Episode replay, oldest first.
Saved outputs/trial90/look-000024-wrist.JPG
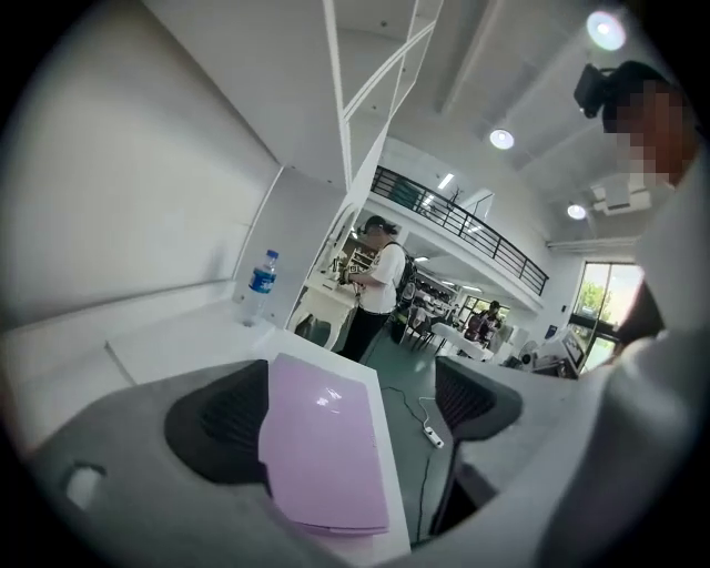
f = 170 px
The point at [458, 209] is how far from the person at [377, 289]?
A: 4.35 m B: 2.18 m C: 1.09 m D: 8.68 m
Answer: A
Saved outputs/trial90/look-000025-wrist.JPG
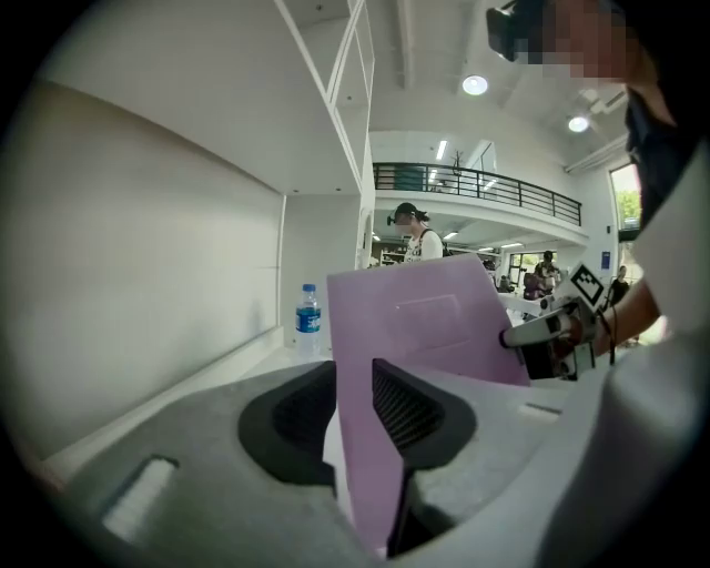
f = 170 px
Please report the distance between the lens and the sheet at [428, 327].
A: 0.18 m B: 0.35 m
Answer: A
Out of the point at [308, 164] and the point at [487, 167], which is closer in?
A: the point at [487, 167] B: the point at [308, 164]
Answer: B
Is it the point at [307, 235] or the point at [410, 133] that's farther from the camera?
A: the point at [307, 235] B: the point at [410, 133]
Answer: B
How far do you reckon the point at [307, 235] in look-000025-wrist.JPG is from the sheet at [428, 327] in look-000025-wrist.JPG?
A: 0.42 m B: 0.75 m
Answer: A
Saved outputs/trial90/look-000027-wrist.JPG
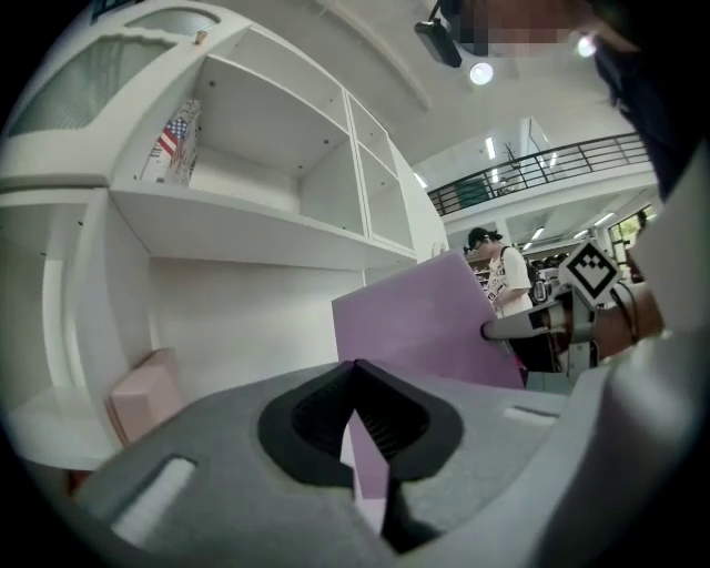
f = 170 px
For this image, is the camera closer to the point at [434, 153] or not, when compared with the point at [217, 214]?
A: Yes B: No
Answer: B
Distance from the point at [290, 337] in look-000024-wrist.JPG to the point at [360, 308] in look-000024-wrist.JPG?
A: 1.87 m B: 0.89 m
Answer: B
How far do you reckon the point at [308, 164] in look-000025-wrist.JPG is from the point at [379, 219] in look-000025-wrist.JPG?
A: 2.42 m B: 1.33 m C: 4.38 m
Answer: C
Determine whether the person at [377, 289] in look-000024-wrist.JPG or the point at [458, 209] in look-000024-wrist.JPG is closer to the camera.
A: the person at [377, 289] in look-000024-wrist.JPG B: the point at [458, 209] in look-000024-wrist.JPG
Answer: A
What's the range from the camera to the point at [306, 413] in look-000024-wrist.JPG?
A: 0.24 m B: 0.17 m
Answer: A
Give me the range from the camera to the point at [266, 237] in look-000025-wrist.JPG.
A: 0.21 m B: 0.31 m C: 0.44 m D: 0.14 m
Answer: C
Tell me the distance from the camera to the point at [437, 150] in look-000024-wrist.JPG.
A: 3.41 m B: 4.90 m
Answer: A
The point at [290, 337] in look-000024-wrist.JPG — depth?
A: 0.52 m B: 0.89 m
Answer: A
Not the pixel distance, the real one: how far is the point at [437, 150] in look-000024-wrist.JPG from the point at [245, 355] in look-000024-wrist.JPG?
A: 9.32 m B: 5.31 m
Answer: B
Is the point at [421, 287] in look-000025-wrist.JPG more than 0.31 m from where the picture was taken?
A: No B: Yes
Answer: A
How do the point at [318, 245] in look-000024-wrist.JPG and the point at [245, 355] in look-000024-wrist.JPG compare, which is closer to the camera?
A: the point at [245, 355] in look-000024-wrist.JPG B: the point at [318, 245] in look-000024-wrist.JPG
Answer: A
